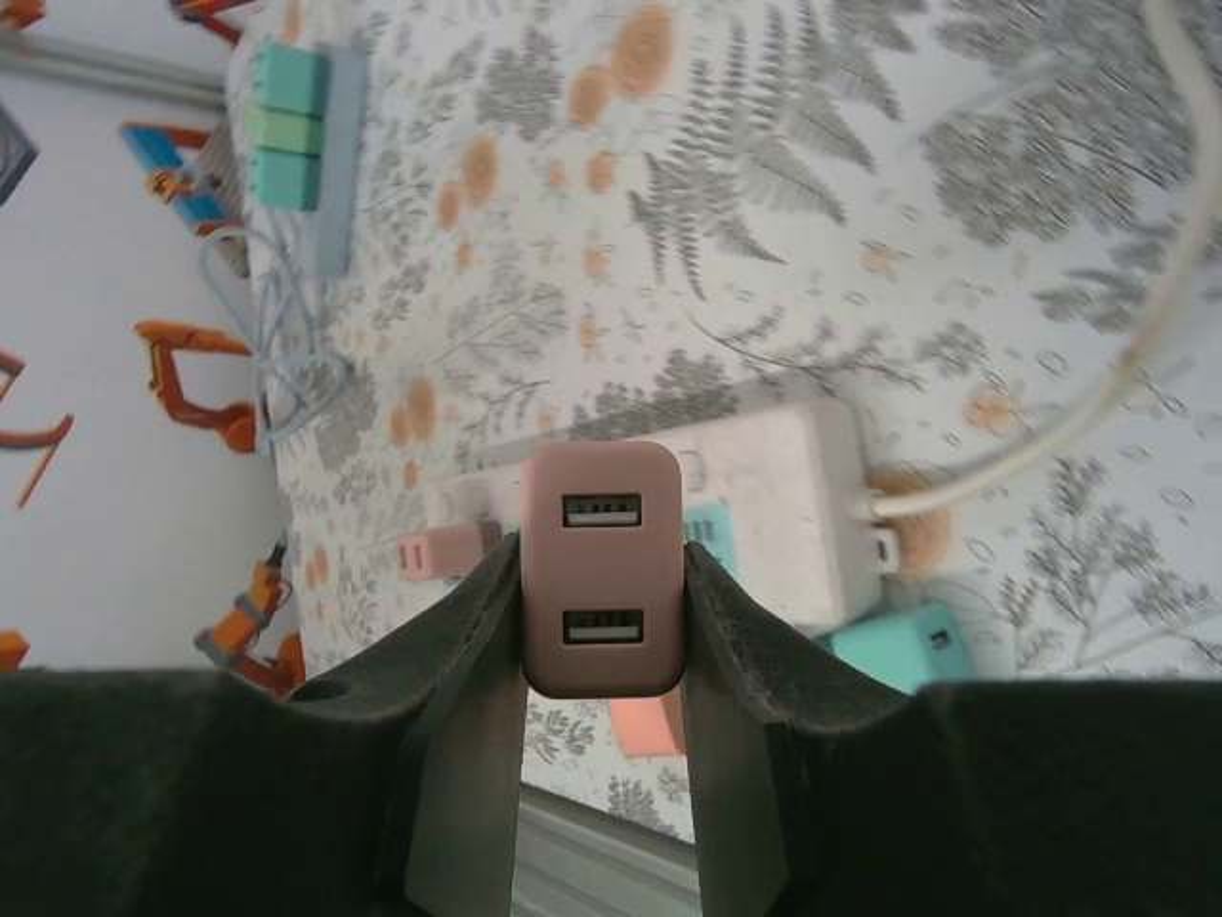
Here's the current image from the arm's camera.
the pink USB plug near <600, 501> aperture needed (cm) = 2.4
the pink USB plug near <600, 501> estimated length (cm) = 3.9
depth to the pink USB plug near <600, 501> (cm) = 11.6
